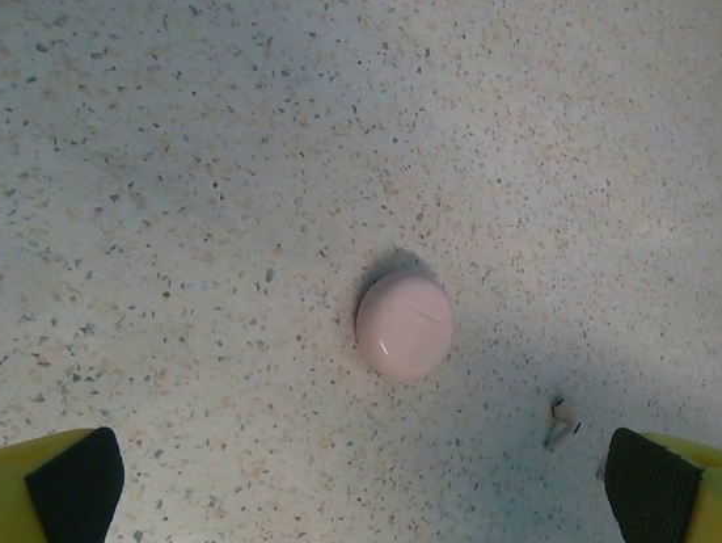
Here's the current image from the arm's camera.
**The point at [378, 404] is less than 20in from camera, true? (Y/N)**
Y

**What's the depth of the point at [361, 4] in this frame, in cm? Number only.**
23.6

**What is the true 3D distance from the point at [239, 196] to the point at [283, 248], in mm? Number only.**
28

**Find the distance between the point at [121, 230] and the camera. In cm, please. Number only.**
17.7

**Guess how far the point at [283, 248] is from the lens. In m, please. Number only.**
0.212

